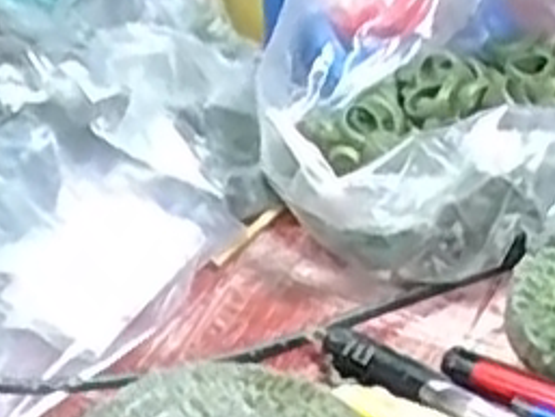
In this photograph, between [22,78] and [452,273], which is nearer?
[452,273]

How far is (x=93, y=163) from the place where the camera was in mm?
552

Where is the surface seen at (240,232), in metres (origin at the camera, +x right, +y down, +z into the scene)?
(-0.016, 0.010, 0.542)

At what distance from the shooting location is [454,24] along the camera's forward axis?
0.606m

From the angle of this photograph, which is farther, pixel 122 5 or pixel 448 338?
pixel 122 5

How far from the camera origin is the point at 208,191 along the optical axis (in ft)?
1.771

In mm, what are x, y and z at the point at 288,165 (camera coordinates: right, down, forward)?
(5, -17, 500)

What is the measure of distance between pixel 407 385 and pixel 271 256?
0.118 m

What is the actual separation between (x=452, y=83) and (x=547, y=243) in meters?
0.120

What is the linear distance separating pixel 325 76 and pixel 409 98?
0.041 meters

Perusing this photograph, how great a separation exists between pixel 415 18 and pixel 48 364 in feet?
0.798

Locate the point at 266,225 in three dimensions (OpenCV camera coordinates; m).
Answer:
(-0.005, 0.008, 0.556)

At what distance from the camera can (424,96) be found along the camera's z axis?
1.846 ft

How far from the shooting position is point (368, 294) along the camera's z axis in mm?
512

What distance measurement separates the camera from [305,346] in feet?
1.567

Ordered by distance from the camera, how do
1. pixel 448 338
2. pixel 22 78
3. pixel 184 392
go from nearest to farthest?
pixel 184 392, pixel 448 338, pixel 22 78

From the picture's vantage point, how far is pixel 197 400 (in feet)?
1.326

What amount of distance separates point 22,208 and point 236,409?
0.175m

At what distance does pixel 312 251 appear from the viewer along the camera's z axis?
53.6 centimetres

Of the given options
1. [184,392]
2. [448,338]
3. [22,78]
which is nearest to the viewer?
[184,392]

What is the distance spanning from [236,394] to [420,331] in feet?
0.351

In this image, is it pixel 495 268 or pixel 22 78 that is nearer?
pixel 495 268

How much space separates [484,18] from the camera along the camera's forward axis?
0.653 m
